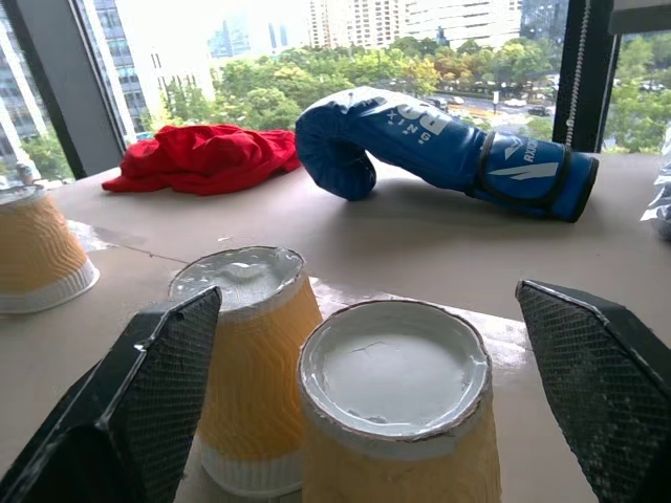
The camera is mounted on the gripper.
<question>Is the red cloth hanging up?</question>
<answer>No, it's lying on the surface.</answer>
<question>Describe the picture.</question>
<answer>Upside-down paper cups stand between black gripper fingers on a light surface, with a red cloth and a blue boxing glove behind them by a window overlooking trees and buildings.</answer>
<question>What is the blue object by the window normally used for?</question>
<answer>Protecting the hand when boxing</answer>
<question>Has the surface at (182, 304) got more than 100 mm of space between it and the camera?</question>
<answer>nope</answer>
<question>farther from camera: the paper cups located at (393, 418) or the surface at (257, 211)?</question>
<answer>the surface at (257, 211)</answer>
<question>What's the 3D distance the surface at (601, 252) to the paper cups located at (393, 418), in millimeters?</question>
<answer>265 mm</answer>
